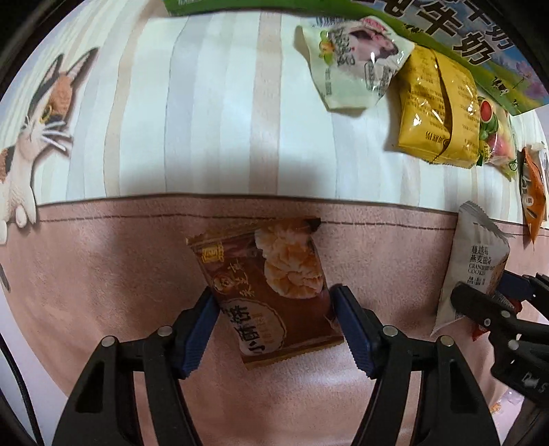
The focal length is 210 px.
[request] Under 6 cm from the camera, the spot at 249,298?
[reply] no
